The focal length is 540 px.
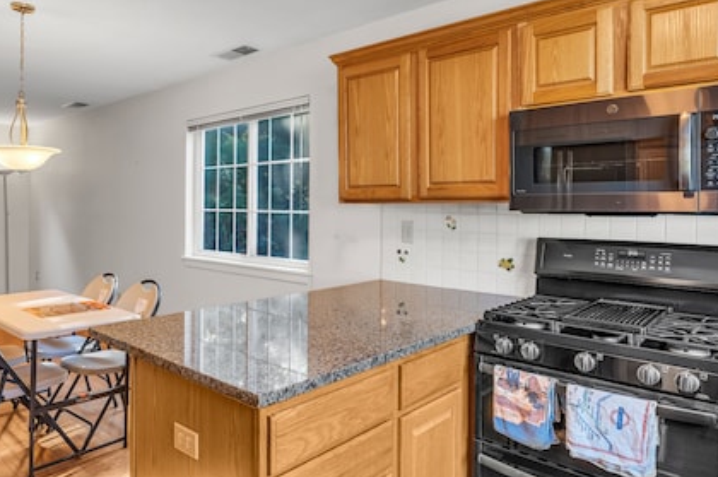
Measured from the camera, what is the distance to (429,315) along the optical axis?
2189 millimetres

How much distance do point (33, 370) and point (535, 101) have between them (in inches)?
107

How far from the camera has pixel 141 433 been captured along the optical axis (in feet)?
5.46

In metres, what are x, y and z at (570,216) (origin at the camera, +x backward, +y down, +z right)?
(-2.45, -0.10, 0.92)

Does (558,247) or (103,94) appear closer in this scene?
(558,247)

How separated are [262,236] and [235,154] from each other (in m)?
0.73

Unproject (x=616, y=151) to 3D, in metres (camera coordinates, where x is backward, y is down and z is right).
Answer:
(-2.03, -0.32, 0.93)

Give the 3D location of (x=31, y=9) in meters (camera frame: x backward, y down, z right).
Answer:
(-2.73, -1.25, -1.79)

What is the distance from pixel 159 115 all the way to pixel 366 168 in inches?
113

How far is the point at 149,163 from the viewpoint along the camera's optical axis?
4848 mm

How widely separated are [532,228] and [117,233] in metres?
4.29

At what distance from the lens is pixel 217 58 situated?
381cm

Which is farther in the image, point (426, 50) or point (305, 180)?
point (305, 180)

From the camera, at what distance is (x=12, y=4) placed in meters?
2.65

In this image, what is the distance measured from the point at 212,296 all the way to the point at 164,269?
746 millimetres

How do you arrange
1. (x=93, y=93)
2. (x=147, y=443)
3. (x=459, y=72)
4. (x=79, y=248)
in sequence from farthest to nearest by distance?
(x=79, y=248) → (x=93, y=93) → (x=459, y=72) → (x=147, y=443)

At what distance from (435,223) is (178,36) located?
6.58 feet

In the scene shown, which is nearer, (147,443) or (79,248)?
(147,443)

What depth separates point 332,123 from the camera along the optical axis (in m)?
3.31

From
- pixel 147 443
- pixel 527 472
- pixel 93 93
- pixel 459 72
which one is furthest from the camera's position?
pixel 93 93

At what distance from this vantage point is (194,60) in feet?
12.6

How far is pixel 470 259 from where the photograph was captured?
8.99ft

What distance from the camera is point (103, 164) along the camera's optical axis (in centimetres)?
544
